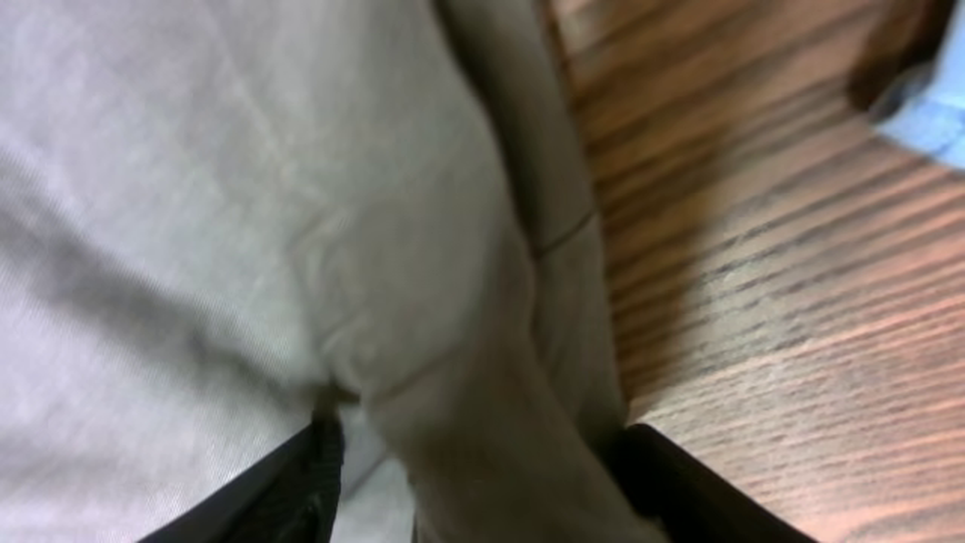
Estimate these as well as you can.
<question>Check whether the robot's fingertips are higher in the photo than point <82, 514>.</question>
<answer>Yes.</answer>
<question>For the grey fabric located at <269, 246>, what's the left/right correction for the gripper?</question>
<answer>3.7 centimeters to the left to line up with the grey fabric located at <269, 246>.</answer>
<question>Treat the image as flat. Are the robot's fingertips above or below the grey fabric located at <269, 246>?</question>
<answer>In the image, the robot's fingertips are below the grey fabric located at <269, 246>.</answer>
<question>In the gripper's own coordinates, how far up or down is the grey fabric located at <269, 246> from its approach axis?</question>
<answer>Shift 3.9 centimeters up to line up.</answer>
